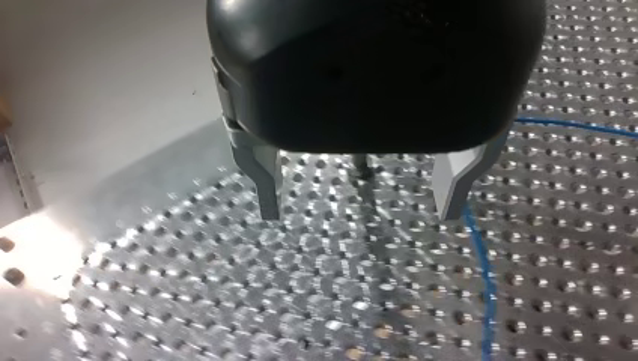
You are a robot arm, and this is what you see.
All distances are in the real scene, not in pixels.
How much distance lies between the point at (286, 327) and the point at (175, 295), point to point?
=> Roughly 0.075 m
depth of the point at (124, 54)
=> Roughly 1.287 m
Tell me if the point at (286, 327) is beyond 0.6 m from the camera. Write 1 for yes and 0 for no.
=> 0
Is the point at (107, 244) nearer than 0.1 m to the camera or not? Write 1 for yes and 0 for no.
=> 0
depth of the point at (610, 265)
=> Roughly 0.265 m
